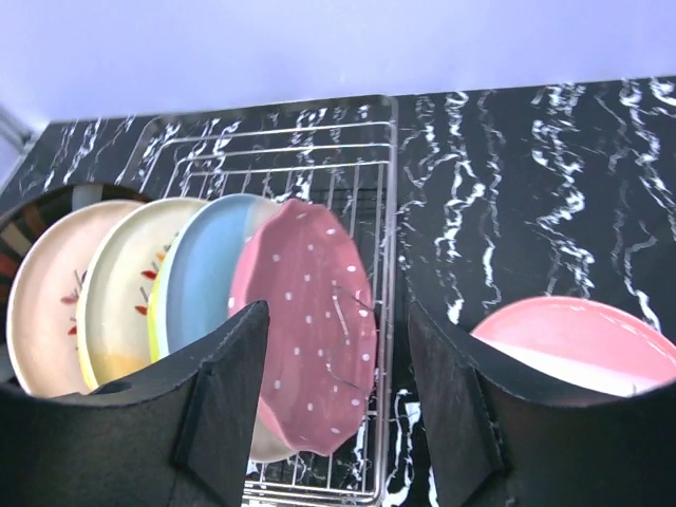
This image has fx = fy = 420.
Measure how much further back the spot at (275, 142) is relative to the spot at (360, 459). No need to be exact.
24cm
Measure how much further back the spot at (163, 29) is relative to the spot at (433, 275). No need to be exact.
11cm
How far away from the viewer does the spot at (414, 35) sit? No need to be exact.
53cm
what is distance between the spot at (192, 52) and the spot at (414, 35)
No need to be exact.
32cm
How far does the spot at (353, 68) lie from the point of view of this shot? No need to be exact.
59cm
